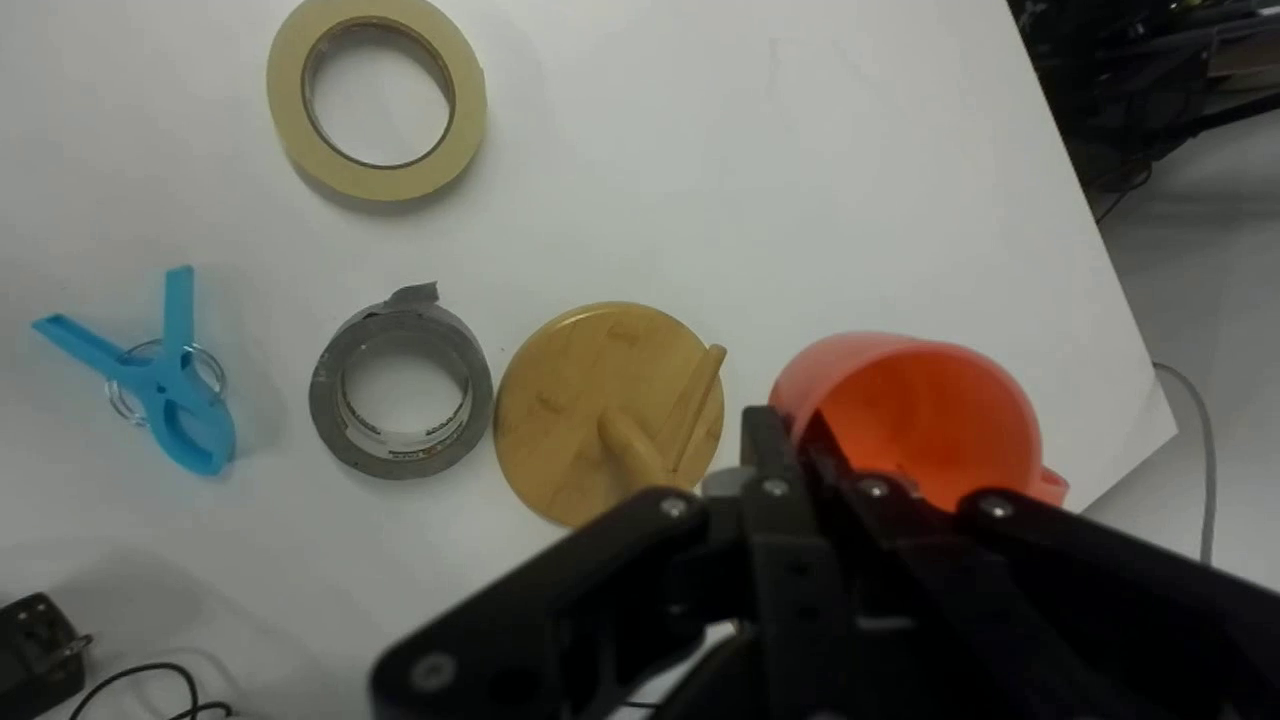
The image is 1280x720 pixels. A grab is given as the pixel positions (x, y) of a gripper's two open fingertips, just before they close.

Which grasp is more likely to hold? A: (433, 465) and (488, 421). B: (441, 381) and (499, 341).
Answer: B

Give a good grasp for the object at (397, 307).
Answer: [[297, 377], [363, 381]]

